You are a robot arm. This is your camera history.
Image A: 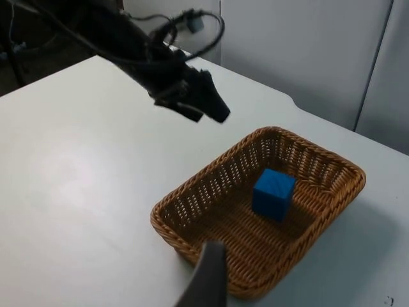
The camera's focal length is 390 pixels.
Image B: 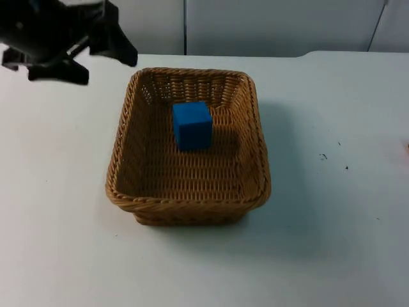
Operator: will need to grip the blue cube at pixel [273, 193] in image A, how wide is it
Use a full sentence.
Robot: Side to side, the width of the blue cube at pixel [273, 193] in image A is about 5.7 centimeters.
